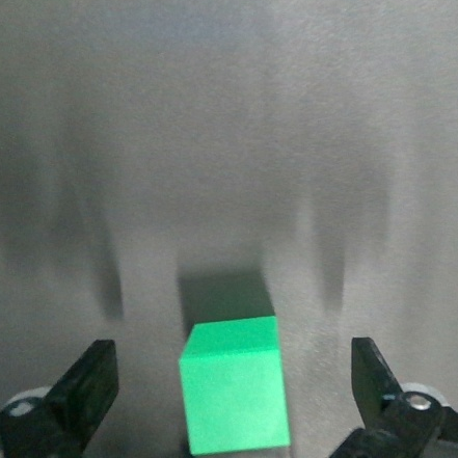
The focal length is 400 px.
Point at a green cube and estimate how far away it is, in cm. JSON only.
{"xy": [231, 369], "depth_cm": 13.9}
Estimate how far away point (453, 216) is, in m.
0.163
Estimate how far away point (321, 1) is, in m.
0.145
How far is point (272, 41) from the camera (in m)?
0.147
